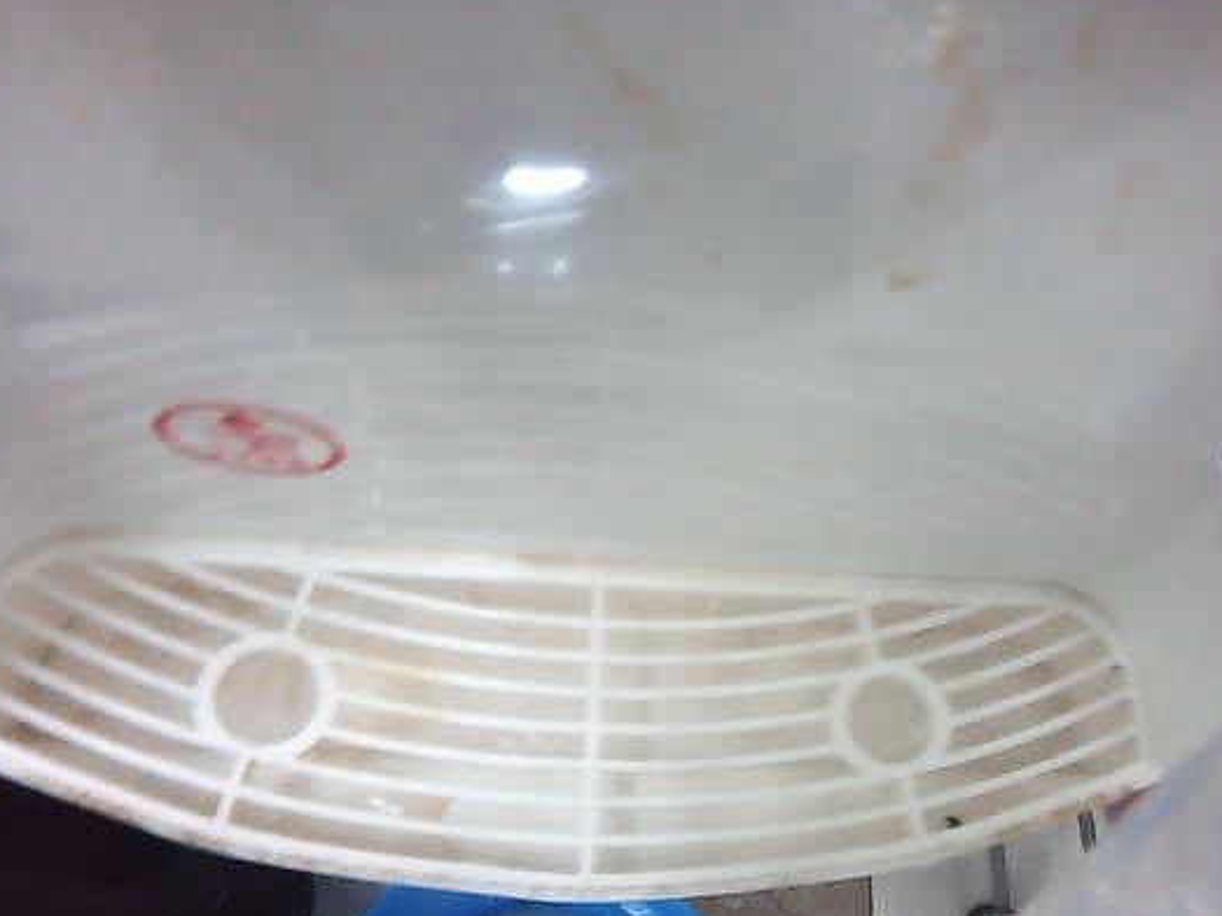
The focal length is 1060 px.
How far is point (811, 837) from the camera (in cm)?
20.8
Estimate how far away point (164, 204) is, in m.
0.107
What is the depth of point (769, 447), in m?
0.159
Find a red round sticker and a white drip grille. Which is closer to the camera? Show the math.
Red round sticker: pixel (246, 438), depth ≈ 16.1 cm
White drip grille: pixel (571, 732), depth ≈ 20.7 cm
Compare the depths: 16.1 < 20.7
Closer: red round sticker
